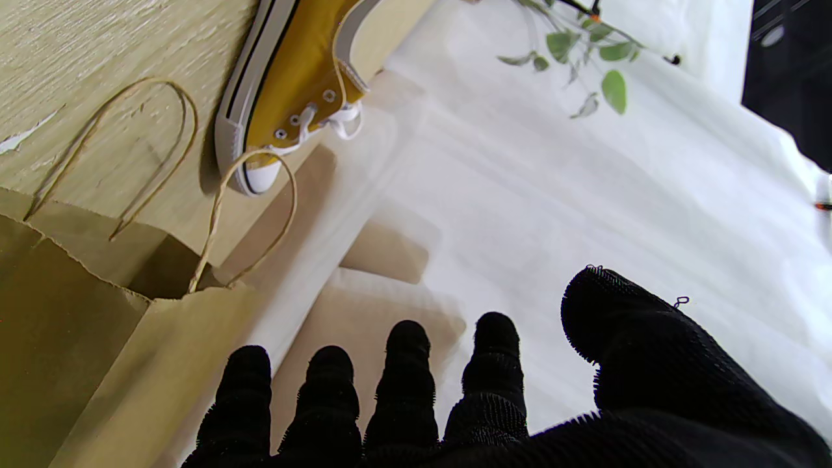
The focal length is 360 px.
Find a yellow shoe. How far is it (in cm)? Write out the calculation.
Pixel: (296, 90)
Edges: (233, 74), (362, 95)
Apparent size = √((362 − 233)² + (95 − 74)²) = 131 px
Physical size ≈ 10.0 cm
Depth = focal length × physical size ÷ apparent size = 360 × 10.0 ÷ 131 = 27.5 cm
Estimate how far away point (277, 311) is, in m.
0.500
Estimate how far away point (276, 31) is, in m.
0.258
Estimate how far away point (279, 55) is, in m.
0.265
